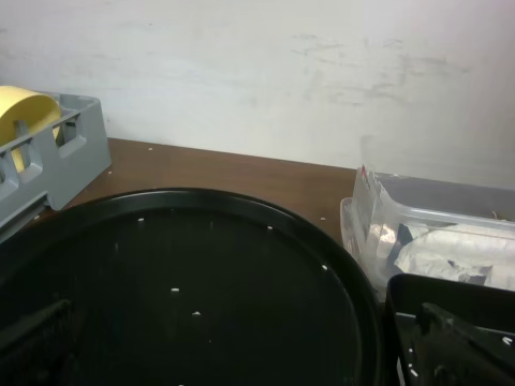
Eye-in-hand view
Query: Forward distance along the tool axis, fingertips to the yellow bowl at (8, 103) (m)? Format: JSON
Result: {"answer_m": 0.322}
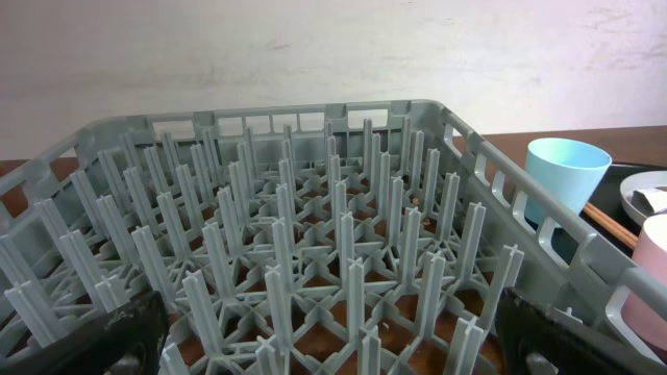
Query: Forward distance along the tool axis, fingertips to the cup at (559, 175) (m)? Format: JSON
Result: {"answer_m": 0.244}
